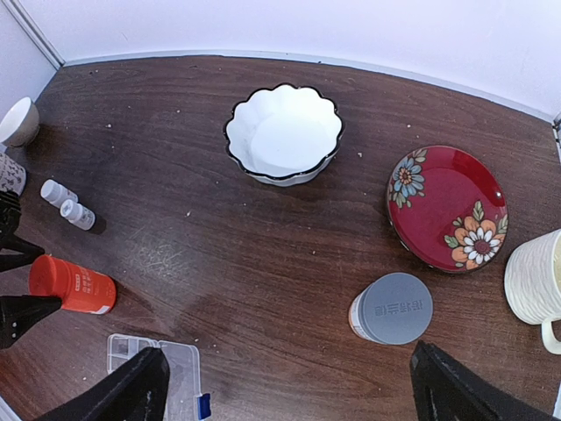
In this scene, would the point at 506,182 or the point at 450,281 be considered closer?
the point at 450,281

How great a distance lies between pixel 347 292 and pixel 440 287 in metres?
0.105

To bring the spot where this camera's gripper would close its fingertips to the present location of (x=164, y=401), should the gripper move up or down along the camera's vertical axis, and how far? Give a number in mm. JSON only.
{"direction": "down", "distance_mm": 17}

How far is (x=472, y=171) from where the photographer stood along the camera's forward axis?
1.045ft

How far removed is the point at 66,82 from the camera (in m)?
0.537

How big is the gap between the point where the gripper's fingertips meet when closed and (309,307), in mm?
213

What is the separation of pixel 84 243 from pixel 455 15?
2.020ft

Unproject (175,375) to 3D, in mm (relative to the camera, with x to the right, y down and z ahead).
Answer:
(-112, 172, 259)

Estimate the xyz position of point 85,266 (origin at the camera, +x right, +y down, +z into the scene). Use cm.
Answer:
(-27.7, 8.0, 34.5)

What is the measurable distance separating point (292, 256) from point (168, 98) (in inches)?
13.01

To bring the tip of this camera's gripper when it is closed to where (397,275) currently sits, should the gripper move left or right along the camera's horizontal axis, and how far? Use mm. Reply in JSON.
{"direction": "right", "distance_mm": 78}

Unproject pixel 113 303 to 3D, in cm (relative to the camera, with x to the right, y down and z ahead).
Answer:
(-21.3, 11.9, 31.6)

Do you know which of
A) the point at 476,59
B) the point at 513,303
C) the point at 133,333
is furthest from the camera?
the point at 476,59

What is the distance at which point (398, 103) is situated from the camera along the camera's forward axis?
0.388m

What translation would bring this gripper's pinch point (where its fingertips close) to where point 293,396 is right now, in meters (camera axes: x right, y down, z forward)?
(0.007, 0.137, 0.171)

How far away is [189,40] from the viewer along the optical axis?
0.486m

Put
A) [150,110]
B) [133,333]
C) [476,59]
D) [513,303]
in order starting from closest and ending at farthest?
[513,303] < [133,333] < [476,59] < [150,110]

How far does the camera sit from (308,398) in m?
0.260

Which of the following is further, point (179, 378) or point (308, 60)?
point (308, 60)

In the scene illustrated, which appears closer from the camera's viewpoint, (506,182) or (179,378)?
(179,378)

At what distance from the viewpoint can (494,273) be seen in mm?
283

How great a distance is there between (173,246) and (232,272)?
8.3cm

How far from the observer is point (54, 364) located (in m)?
0.292

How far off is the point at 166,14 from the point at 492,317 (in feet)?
2.227

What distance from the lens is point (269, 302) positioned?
305mm

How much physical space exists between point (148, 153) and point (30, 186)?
0.287m

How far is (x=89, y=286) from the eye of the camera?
0.275m
